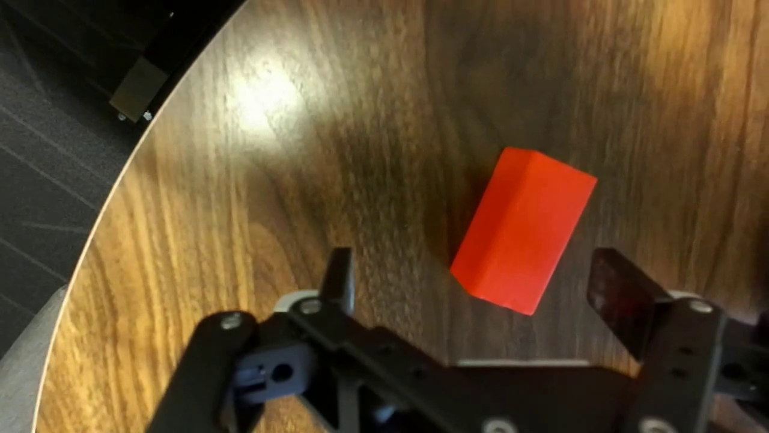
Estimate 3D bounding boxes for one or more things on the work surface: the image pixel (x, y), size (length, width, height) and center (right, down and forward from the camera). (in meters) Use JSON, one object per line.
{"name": "red rectangular block", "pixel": [532, 203], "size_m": [0.059, 0.030, 0.032], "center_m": [0.053, 0.004, 0.183]}

